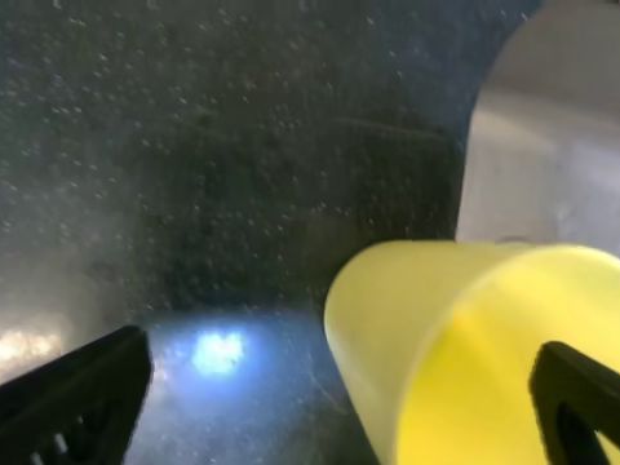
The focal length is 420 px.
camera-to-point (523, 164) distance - 0.185 m
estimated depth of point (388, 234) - 0.168 m
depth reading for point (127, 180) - 0.137 m
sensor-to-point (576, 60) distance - 0.191 m
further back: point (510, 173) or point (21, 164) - point (510, 173)
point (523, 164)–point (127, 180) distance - 0.163 m
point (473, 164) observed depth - 0.175 m
